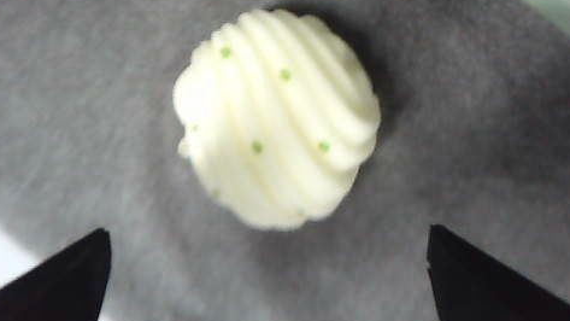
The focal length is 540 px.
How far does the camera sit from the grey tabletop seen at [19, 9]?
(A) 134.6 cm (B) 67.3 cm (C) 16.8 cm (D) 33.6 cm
C
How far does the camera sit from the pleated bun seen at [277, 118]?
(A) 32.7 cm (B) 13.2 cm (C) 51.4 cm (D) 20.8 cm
B
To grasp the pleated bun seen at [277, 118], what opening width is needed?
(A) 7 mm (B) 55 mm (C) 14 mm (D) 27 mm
B
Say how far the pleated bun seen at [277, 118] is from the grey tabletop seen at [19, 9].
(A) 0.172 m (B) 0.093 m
B
